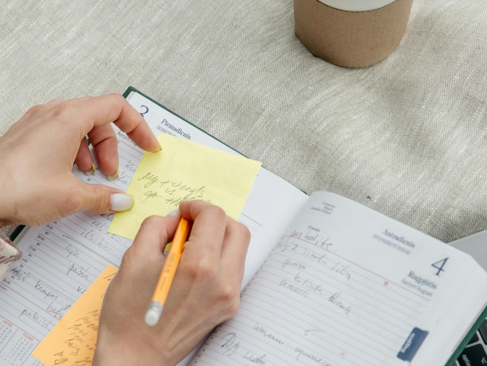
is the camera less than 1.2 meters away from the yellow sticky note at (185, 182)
yes
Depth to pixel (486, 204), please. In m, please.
0.707 meters from the camera.
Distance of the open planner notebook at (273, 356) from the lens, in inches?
Approximately 25.7 inches.
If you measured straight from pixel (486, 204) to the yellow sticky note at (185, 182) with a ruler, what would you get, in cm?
It comes to 19.2 centimeters.
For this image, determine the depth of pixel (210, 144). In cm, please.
Maybe 74.0 centimeters.
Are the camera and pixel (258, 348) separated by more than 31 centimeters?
yes
